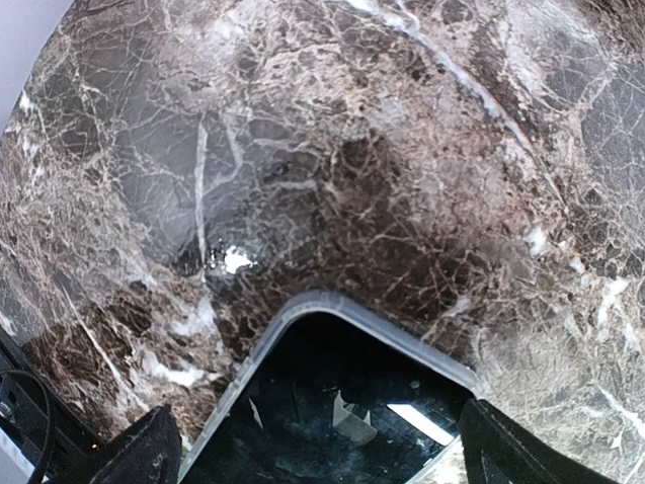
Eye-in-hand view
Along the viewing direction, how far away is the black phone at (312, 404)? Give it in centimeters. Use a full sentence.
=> The picture puts the black phone at (312, 404) at a depth of 9.9 centimeters.
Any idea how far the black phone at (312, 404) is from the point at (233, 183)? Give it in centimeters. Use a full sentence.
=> The distance from the black phone at (312, 404) to the point at (233, 183) is 7.1 centimeters.
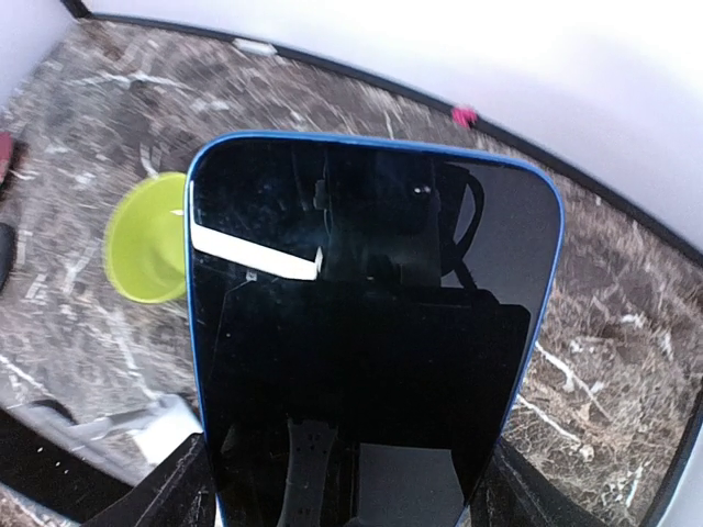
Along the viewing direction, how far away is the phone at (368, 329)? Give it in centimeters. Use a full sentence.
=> The picture puts the phone at (368, 329) at a depth of 6.7 centimeters.
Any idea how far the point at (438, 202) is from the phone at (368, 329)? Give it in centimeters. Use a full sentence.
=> The distance from the point at (438, 202) to the phone at (368, 329) is 2.5 centimeters.
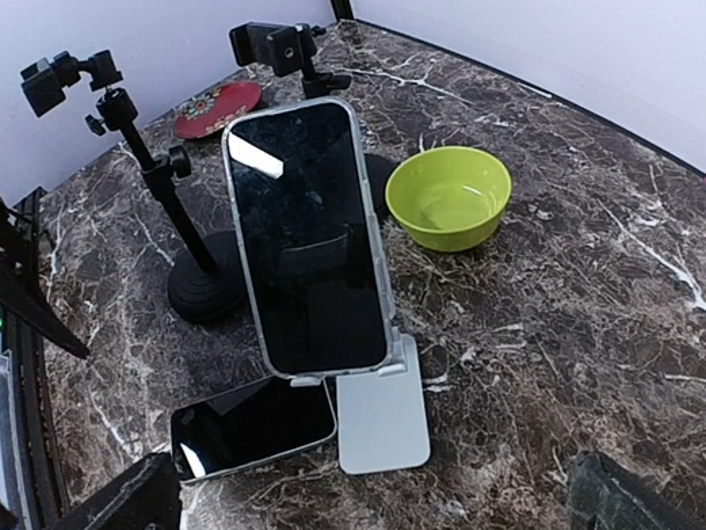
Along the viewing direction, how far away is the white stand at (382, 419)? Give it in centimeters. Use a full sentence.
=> The picture puts the white stand at (382, 419) at a depth of 33.2 centimeters.
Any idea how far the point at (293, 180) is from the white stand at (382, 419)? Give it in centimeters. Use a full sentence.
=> The distance from the point at (293, 180) to the white stand at (382, 419) is 19.1 centimeters.
